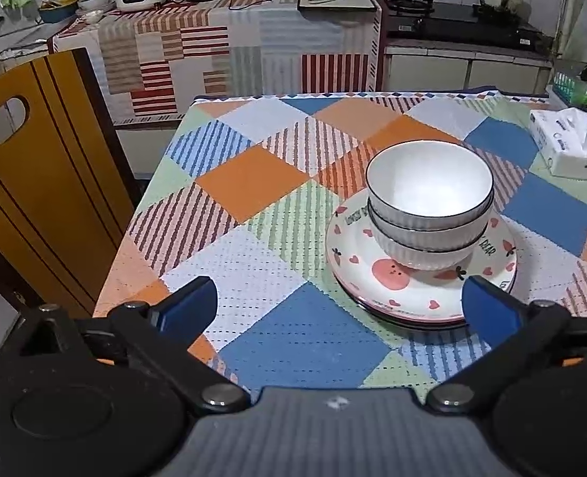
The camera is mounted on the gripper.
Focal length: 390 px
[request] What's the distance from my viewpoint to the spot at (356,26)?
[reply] 1.26 m.
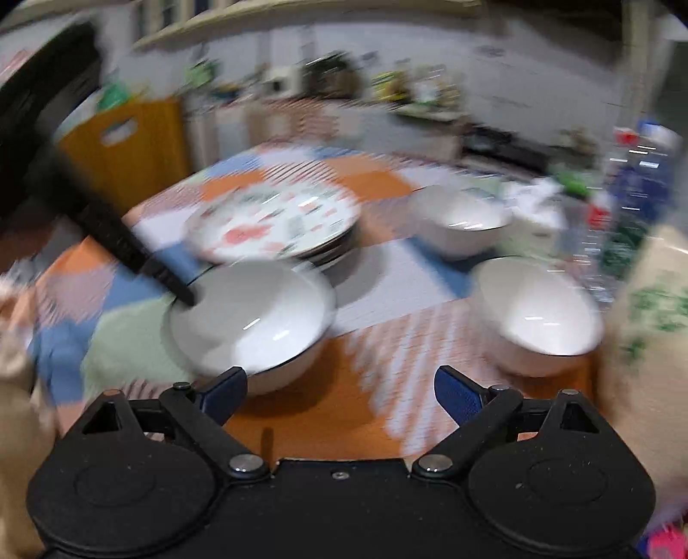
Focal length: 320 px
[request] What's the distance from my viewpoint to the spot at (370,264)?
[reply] 0.36 m.
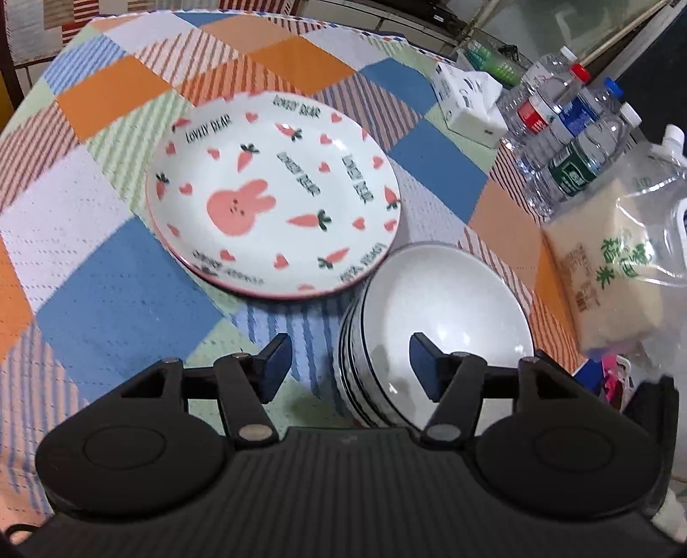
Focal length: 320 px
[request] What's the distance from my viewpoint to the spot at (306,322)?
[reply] 0.24 m.
